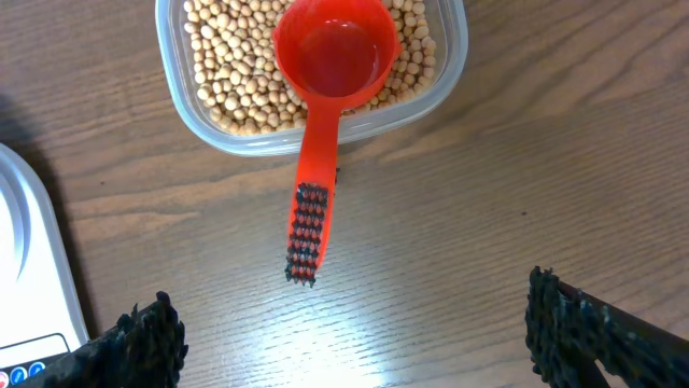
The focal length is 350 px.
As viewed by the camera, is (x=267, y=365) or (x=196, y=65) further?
(x=267, y=365)

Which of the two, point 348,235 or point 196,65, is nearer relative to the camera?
point 196,65

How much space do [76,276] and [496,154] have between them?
32.3 centimetres

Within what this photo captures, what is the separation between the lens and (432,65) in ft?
0.64

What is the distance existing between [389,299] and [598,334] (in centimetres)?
19.2

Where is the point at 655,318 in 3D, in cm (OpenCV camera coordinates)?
(22.5, 9.0, 24.8)

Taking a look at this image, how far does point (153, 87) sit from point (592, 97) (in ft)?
1.05

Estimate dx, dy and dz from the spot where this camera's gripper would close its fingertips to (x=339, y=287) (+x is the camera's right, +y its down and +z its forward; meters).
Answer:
(-0.001, 0.034, 0.160)

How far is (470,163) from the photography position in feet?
0.82

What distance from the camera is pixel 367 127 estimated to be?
186mm

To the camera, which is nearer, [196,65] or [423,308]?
[196,65]

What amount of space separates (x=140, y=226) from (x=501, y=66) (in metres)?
0.29

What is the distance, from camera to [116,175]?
25.8 centimetres

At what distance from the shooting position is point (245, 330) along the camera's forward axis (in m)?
0.26

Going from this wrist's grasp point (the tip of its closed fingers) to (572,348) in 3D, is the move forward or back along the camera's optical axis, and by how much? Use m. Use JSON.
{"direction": "back", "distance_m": 0.017}

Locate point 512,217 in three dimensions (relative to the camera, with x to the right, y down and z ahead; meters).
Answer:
(0.124, 0.018, 0.251)

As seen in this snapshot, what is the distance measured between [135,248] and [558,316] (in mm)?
271

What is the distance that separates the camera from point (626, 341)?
0.06m

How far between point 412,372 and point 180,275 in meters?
0.18

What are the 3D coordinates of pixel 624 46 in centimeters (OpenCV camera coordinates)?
(20.2, -10.3, 24.7)

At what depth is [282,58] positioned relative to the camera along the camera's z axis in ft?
0.60

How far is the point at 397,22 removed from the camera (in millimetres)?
203

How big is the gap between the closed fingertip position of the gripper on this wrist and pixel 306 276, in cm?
8.2

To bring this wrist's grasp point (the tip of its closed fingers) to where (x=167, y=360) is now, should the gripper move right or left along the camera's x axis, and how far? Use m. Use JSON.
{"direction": "left", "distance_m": 0.044}

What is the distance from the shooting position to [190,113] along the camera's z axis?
18.4 centimetres
